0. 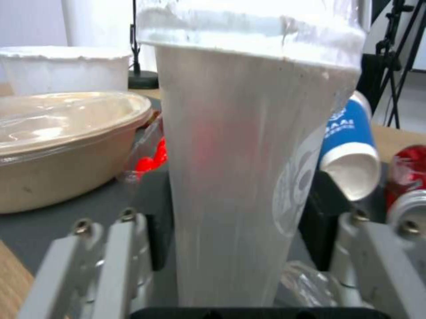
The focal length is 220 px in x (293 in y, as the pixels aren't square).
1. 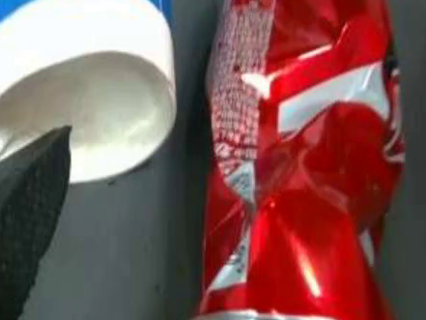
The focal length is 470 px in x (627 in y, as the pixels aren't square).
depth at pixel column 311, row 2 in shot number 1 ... 0.145m
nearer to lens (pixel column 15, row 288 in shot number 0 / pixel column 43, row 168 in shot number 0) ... Pixel column 15, row 288 in shot number 0
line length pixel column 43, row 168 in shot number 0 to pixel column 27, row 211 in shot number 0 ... 0.051m
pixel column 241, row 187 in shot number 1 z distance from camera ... 0.121m
